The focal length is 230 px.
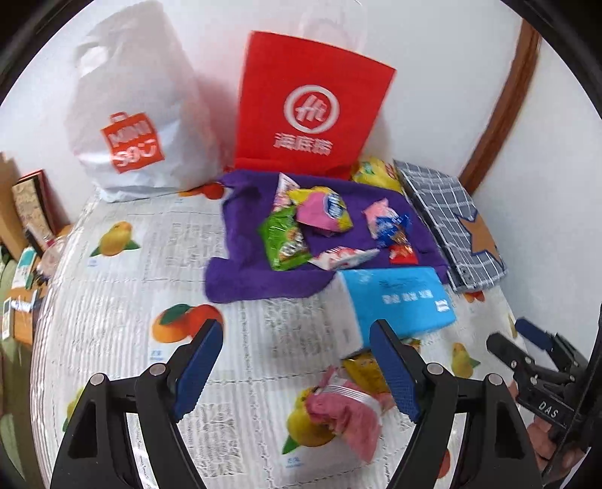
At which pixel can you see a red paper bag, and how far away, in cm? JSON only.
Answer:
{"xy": [312, 109], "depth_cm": 30.6}

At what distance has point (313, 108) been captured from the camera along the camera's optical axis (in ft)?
1.00

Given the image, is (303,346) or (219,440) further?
(303,346)

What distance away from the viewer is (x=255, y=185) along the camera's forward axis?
360 millimetres

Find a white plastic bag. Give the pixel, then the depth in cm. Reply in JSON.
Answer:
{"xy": [139, 120], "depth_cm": 21.0}

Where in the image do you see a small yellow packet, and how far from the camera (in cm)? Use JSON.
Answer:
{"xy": [363, 371], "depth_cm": 21.7}

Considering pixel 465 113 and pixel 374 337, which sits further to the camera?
pixel 465 113

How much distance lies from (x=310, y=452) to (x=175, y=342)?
17.4 centimetres

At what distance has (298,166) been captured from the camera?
0.39m

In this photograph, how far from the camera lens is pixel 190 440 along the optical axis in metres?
0.15

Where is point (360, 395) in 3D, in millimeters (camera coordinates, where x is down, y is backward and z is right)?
(115, -170, 55)

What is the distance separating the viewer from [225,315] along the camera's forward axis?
0.793ft

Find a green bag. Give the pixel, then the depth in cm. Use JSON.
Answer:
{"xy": [284, 240], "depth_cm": 27.4}

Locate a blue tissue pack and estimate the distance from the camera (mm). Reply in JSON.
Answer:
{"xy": [399, 301], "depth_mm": 231}

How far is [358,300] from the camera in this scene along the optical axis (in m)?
0.22

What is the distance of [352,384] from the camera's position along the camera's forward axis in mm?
187

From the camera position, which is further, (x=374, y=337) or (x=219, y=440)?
(x=219, y=440)

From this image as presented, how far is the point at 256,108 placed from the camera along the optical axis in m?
0.29

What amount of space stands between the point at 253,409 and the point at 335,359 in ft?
0.34

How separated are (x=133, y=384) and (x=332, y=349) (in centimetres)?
21.7

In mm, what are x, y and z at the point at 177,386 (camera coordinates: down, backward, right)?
(43, -63, -41)

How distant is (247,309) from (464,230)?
0.52m

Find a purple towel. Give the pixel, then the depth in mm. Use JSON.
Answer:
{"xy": [248, 271], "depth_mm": 239}
